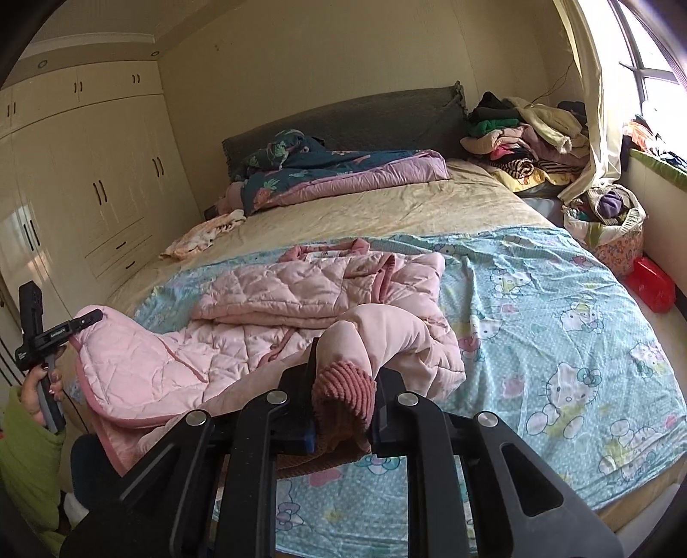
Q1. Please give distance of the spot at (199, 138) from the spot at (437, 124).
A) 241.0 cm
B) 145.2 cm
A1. A

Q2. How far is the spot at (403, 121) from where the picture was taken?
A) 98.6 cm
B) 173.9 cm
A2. B

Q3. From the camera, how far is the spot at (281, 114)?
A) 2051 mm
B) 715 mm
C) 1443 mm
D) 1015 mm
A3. A

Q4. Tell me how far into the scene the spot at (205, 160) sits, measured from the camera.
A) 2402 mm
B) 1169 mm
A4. A

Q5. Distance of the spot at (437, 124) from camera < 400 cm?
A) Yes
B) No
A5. A

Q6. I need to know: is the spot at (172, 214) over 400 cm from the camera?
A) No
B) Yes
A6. A

